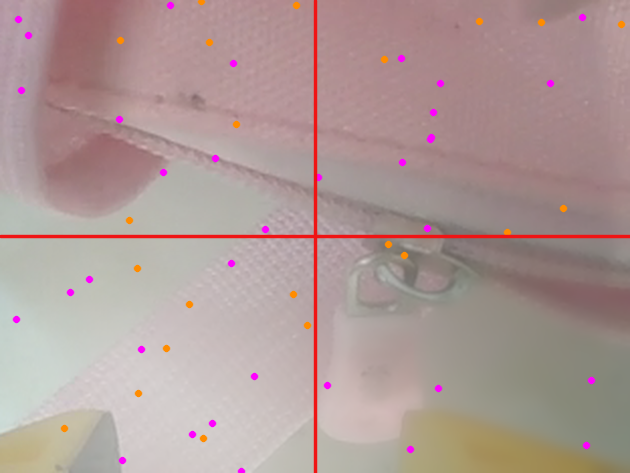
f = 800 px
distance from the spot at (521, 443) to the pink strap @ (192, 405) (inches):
2.0
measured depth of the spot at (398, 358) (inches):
4.4
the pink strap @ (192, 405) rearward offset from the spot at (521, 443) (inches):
1.2
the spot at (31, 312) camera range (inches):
4.7
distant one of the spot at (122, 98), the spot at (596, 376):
spot at (596, 376)
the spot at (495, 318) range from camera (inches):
4.6
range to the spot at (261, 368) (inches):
4.6
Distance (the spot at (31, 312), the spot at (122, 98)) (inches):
2.0
